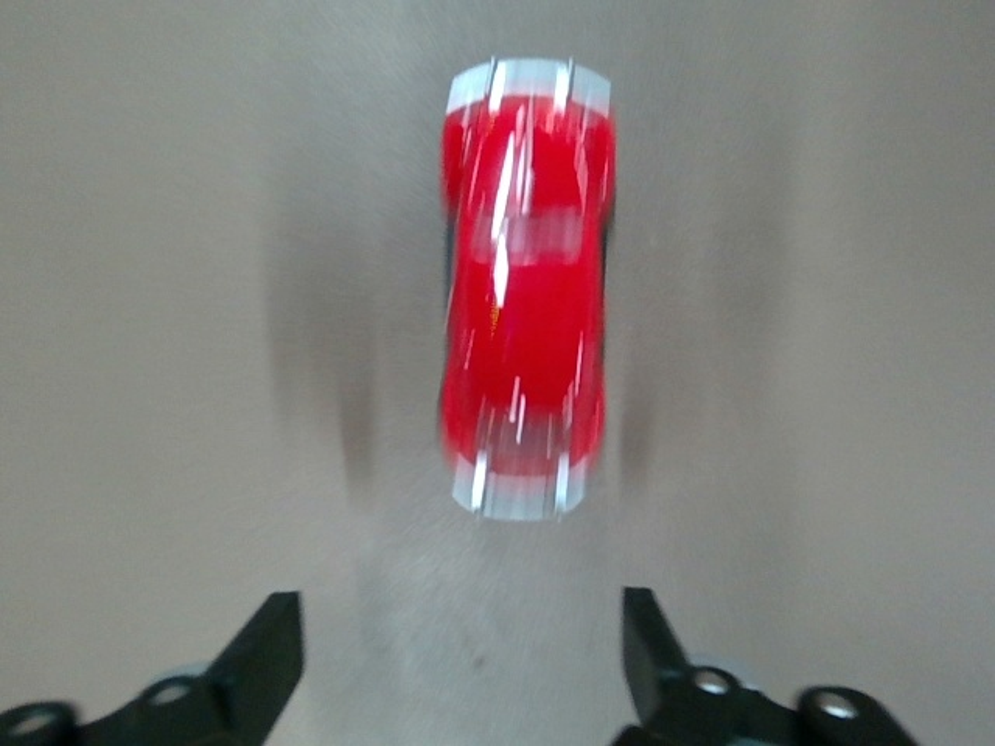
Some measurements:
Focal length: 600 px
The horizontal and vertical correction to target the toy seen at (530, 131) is 1.7 centimeters to the right and 12.0 centimeters up.
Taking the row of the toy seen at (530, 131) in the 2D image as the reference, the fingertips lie below it.
